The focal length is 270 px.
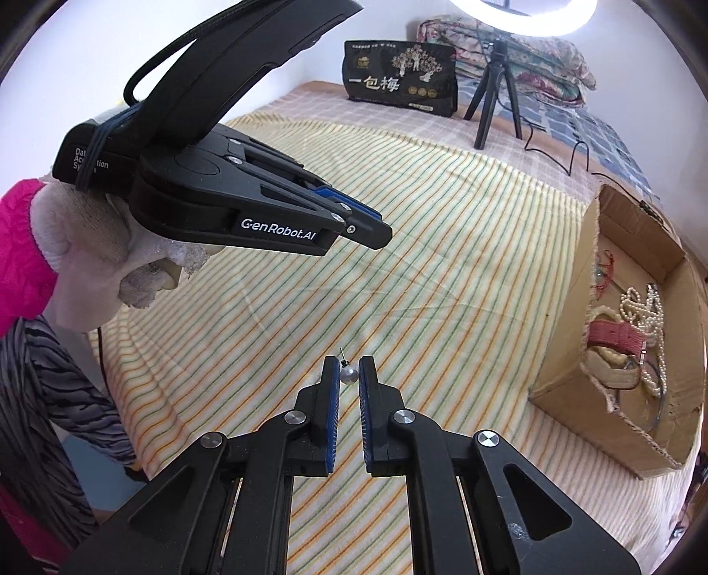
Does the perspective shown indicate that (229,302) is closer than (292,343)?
No

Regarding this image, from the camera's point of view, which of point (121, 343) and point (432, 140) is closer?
point (121, 343)

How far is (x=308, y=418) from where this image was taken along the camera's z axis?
7.8cm

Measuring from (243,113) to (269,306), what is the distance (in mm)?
532

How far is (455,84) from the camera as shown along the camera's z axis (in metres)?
0.360

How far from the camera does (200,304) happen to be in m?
0.211

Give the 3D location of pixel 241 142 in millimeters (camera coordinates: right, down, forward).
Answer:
(-57, -81, 122)

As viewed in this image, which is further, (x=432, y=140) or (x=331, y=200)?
(x=432, y=140)

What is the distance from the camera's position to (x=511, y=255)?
210mm

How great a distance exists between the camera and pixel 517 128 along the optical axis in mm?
347

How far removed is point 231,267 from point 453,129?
1.325 ft

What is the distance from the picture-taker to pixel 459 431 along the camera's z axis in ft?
0.464

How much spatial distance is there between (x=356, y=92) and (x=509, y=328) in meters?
0.539

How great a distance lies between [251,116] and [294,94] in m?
0.174

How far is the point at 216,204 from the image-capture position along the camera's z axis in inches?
2.74

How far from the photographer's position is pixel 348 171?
0.978 ft

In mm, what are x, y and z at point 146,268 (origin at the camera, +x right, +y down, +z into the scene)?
(-100, -13, 108)
